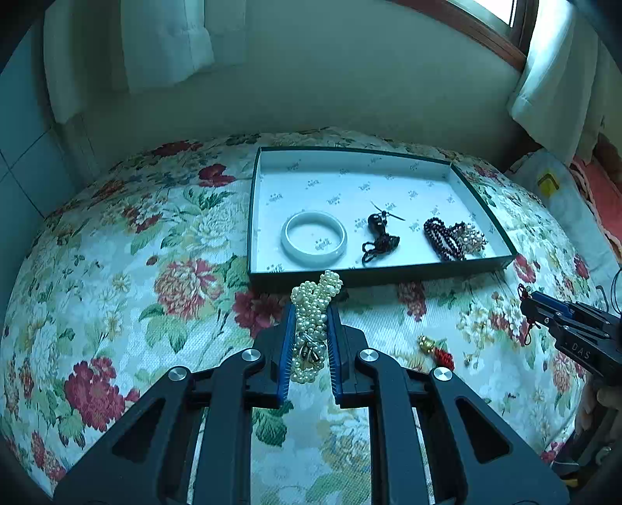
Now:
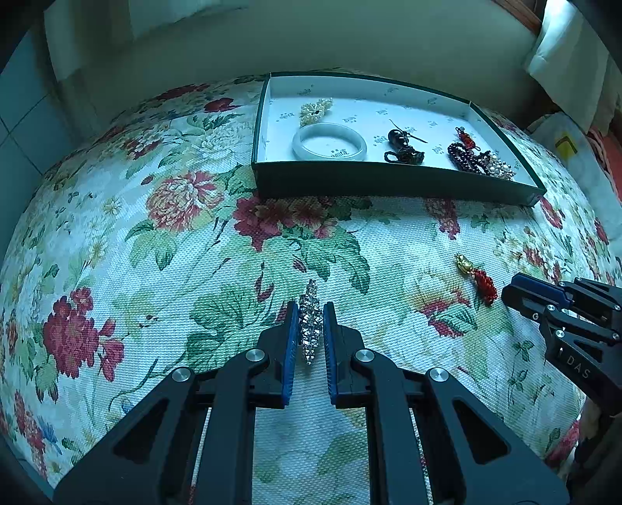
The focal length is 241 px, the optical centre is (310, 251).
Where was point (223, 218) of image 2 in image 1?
[225, 310]
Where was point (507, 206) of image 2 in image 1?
[477, 275]
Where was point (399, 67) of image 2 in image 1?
[384, 121]
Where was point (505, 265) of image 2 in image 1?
[467, 336]
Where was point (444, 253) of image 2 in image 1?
[409, 336]
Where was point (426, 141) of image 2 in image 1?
[404, 218]
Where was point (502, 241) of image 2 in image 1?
[467, 313]
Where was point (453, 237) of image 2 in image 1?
[419, 319]
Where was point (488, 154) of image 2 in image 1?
[463, 224]
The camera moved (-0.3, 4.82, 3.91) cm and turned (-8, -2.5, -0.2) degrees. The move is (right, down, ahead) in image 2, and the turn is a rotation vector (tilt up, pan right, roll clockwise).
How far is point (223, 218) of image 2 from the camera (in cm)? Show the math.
Match in image 1: (225, 310)
Lens distortion: too large to triangulate
Estimated depth ≈ 16.7 cm
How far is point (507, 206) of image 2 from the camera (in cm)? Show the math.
Match in image 1: (477, 275)
Lens distortion: too large to triangulate
Estimated depth ≈ 20.0 cm
